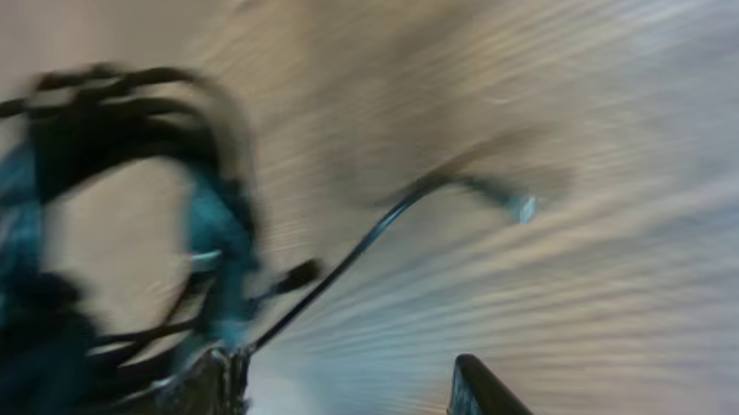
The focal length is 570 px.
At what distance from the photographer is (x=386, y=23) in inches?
10.12

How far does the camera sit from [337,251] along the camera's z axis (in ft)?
1.227

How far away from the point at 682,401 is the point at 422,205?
141mm

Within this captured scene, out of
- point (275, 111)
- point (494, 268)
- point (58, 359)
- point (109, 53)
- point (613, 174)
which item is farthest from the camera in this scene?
point (109, 53)

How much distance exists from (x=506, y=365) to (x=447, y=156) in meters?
0.120

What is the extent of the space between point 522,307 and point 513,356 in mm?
36

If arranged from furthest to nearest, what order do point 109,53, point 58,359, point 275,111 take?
1. point 109,53
2. point 275,111
3. point 58,359

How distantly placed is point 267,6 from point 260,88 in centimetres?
5.7

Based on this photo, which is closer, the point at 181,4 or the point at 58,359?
the point at 58,359

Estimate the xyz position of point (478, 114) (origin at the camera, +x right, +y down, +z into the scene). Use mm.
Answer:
(47, -40, 244)

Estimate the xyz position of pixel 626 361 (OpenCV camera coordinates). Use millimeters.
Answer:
(111, 66, 252)

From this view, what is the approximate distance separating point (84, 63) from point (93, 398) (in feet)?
1.477

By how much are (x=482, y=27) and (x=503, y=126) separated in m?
0.042

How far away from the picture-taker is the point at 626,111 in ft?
0.656

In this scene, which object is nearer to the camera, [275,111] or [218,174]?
[218,174]

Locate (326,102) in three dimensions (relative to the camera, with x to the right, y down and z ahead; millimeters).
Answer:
(-24, -58, 312)

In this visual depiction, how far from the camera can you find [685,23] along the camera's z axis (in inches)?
6.85

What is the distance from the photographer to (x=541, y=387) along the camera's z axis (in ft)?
0.977

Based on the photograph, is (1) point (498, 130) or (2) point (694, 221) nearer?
(2) point (694, 221)

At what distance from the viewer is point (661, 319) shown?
231 mm

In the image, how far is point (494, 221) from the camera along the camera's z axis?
10.51 inches

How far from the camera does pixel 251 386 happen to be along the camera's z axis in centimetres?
61.4

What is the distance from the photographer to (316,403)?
20.21 inches
